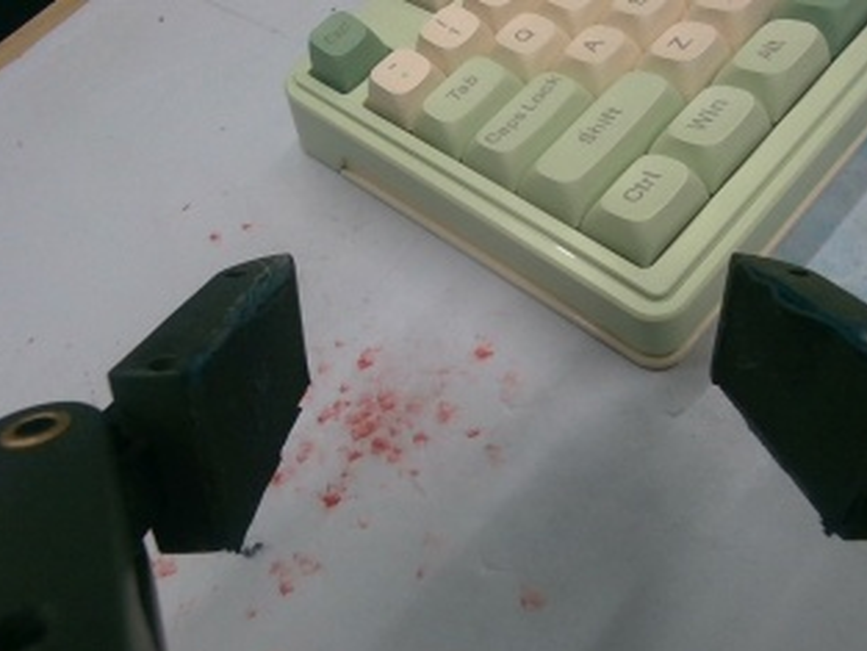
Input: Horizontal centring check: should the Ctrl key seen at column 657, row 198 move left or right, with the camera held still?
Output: left
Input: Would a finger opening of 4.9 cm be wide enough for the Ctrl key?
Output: yes
